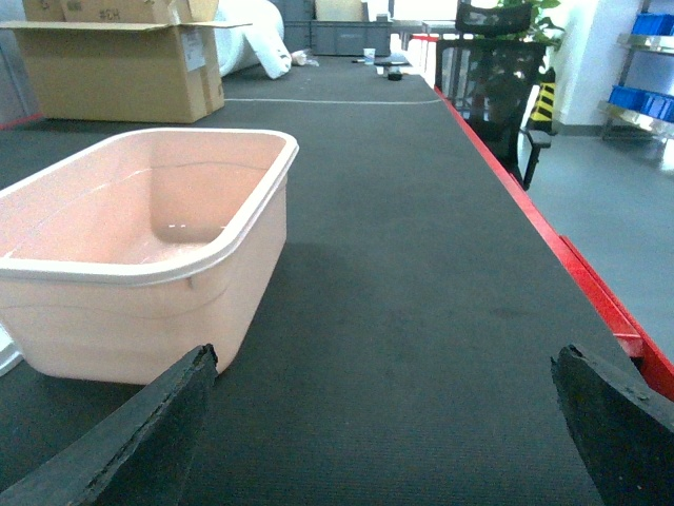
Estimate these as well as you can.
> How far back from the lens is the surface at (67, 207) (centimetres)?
43.0
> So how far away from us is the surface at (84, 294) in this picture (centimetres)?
29.2
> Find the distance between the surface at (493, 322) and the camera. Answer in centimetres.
45.5
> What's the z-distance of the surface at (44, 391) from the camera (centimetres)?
37.1
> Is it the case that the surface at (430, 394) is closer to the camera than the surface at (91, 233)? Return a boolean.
true
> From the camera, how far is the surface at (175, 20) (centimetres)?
108.4
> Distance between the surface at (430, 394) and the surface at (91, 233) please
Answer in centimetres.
39.6
